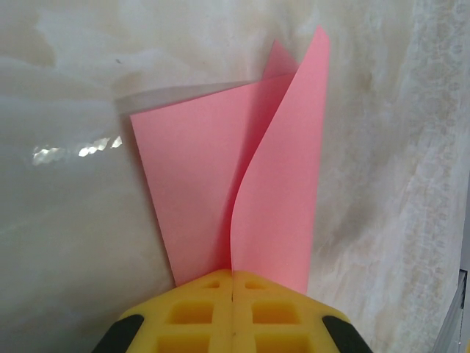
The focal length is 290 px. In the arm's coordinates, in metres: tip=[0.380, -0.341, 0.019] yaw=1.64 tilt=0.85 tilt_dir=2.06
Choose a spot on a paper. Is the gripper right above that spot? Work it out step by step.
Paper: pixel (198, 184)
Where the gripper would land: (225, 281)
Error right in the picture ≈ -0.012 m
Error up in the picture ≈ 0.035 m
Picture right, in the arm's axes = (cos(yaw), sin(yaw)) = (cos(1.64), sin(1.64)) = (-0.069, 0.998)
Picture up, in the arm's axes = (-sin(yaw), cos(yaw)) = (-0.998, -0.069)
Move = error right × picture right + error up × picture up = -0.012 × (-0.069, 0.998) + 0.035 × (-0.998, -0.069) = (-0.034, -0.014) m
New position = tip + move = (0.380, -0.341) + (-0.034, -0.014) = (0.346, -0.355) m
Length of the move = √((-0.034)² + (-0.014)²) = 0.037 m
Lined up (within 0.02 m)? 0.037 ≥ 0.02, so no
